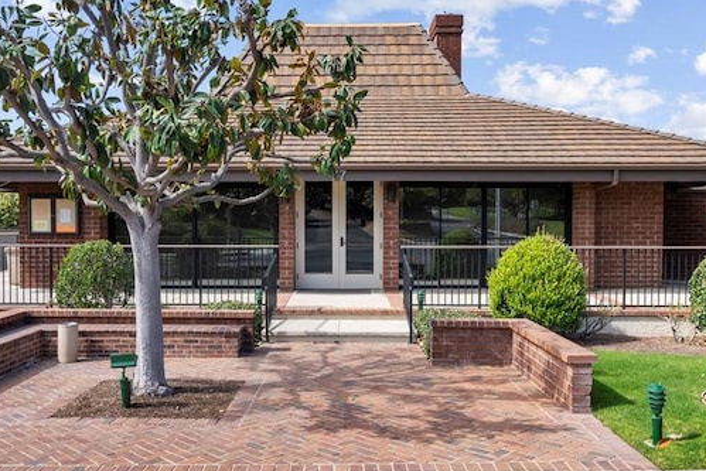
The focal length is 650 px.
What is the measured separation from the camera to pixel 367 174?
12261mm

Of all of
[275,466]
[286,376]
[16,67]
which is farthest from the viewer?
[286,376]

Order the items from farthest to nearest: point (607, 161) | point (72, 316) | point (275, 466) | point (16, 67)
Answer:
point (607, 161), point (72, 316), point (16, 67), point (275, 466)

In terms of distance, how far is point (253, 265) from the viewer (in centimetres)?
1320

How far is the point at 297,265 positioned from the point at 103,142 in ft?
25.8

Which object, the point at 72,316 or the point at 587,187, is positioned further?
the point at 587,187

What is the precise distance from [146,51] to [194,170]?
5.05 ft

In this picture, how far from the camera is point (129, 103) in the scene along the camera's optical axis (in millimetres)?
6561

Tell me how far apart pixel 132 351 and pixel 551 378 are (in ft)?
17.6

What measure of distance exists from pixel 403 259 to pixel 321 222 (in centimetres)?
266

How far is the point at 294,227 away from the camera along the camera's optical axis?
1332 cm

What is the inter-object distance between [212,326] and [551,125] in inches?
357

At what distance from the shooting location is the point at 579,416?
6.14m

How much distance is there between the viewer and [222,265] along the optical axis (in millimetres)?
13364

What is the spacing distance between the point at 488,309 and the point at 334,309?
8.39 ft

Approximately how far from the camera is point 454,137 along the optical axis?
13.5m

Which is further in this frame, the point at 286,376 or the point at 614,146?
the point at 614,146

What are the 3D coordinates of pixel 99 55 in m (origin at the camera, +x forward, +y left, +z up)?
(6.44, 2.55, 1.81)

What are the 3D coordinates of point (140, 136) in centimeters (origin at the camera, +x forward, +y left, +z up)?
(537, 178, 83)

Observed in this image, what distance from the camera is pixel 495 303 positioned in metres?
9.35

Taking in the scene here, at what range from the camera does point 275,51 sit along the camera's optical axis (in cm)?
631

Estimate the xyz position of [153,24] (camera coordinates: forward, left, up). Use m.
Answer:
(6.21, 1.93, 2.04)

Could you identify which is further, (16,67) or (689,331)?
(689,331)
